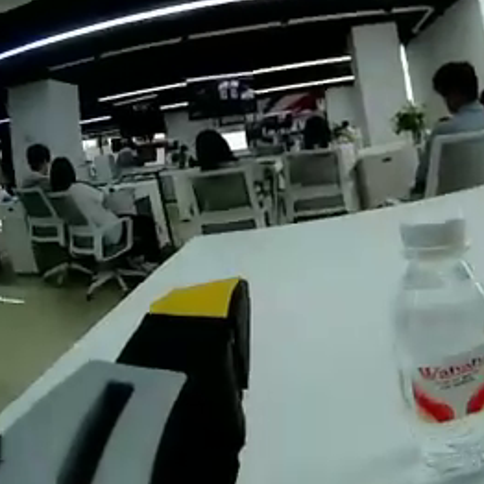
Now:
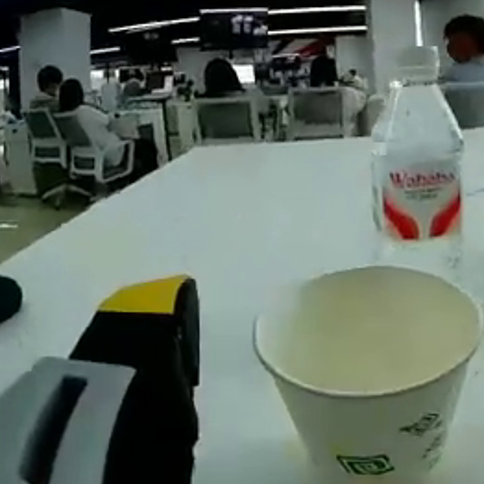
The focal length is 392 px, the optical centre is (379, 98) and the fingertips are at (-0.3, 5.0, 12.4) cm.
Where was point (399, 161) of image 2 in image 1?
[429, 356]
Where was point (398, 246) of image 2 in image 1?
[433, 429]
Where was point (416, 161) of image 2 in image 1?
[448, 355]
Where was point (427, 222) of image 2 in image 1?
[463, 405]
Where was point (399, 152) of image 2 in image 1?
[428, 348]
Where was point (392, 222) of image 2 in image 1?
[425, 409]
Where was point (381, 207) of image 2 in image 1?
[410, 392]
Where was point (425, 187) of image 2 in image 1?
[460, 375]
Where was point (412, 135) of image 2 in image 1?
[440, 337]
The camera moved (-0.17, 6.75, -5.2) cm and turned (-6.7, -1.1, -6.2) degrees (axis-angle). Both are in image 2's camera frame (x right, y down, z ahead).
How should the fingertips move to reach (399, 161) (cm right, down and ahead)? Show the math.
Match in image 1: (429, 356)
Lens distortion: too large to triangulate
Depth ≈ 21.2 cm
Right of the camera = (x - centre x) · depth / focal length = (399 - 379) · 21.2 / 392 = 1.1 cm
Down from the camera = (y - centre y) · depth / focal length = (161 - 98) · 21.2 / 392 = 3.4 cm
Offset = (right, down, depth) - fingertips = (1.1, 3.4, 21.2) - (-0.3, 5.0, 12.4) = (1.4, -1.6, 8.8) cm
Between the fingers? no
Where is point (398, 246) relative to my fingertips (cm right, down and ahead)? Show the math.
Match in image 1: (433, 429)
Lens distortion: too large to triangulate
Depth ≈ 21.6 cm
Right of the camera ≈ 1.1 cm
Down from the camera ≈ 8.6 cm
Offset = (right, down, depth) - fingertips = (1.1, 8.6, 21.6) - (-0.3, 5.0, 12.4) = (1.4, 3.6, 9.2) cm
Between the fingers? no
